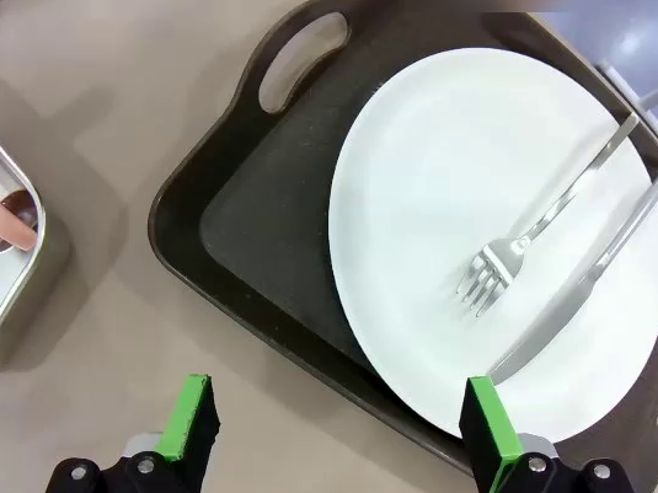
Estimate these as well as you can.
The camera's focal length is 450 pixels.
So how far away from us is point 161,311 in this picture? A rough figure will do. 0.23 m
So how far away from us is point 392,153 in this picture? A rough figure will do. 0.25 m
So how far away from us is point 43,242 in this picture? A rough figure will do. 0.18 m
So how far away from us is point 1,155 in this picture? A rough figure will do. 0.18 m
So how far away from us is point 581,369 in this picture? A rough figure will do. 0.25 m
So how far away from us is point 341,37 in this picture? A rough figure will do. 0.28 m
